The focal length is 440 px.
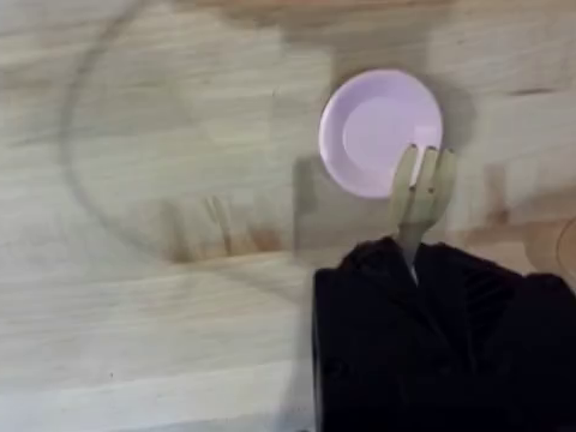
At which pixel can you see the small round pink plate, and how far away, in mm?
(381, 130), 281 mm

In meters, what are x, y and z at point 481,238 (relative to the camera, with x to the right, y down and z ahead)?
(0.141, 0.016, 0.311)

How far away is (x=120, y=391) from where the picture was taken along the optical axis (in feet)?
1.125

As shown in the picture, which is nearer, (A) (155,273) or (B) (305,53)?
(B) (305,53)

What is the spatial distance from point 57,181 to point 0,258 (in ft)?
0.231

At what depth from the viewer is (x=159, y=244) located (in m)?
0.306

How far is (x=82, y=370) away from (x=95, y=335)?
3.3cm

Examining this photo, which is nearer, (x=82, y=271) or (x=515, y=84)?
(x=515, y=84)

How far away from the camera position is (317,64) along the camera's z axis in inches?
10.71

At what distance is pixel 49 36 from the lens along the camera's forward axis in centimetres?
26.4

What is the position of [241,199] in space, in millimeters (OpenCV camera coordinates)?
(-31, -11, 298)

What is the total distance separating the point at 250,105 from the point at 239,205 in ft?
0.220

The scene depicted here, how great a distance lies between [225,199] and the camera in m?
0.298

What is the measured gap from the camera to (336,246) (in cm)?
31.0

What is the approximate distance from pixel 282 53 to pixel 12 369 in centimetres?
30.1

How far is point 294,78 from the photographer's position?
0.274 meters

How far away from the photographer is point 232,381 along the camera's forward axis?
343mm

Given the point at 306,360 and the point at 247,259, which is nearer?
the point at 247,259
